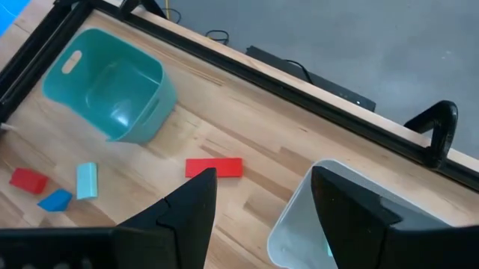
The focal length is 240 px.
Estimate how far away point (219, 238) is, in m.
0.366
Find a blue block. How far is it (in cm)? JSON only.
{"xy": [54, 204], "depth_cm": 41.4}
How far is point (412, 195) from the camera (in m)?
0.335
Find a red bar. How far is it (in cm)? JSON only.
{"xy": [228, 165], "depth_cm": 37.9}
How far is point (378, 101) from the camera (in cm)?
122.2
